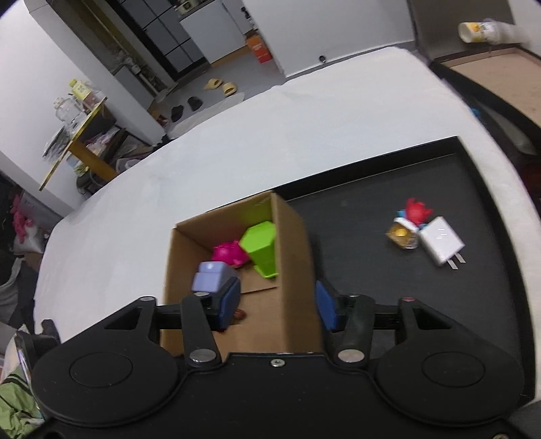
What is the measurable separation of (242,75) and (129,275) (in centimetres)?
183.9

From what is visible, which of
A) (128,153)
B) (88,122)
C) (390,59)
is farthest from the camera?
(128,153)

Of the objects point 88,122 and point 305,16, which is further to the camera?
point 305,16

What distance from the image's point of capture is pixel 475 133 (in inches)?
10.68

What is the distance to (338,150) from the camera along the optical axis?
1.227ft

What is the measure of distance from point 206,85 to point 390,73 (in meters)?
2.061

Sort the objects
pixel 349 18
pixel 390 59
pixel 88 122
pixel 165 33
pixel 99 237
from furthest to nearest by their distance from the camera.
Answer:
pixel 165 33
pixel 349 18
pixel 88 122
pixel 99 237
pixel 390 59

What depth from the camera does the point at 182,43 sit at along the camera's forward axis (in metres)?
2.232

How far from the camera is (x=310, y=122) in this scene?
1.430 ft

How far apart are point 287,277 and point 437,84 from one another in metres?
0.442

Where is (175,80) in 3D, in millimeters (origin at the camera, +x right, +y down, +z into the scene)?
(-1287, -1806, 2612)

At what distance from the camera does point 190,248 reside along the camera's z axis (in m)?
0.314

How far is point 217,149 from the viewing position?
530mm

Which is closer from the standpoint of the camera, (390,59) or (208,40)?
(390,59)

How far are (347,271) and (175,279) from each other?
0.201 m

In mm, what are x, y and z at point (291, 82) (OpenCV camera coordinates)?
(35, -342, 541)

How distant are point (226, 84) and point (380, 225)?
177.3 centimetres

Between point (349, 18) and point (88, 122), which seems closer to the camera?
point (88, 122)

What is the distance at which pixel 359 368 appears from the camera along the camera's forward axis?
5.2cm

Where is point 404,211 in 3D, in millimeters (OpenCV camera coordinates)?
(143, -14, 258)

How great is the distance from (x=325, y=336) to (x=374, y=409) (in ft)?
0.758

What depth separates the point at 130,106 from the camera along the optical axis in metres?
1.425

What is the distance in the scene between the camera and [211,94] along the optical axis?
180.4cm
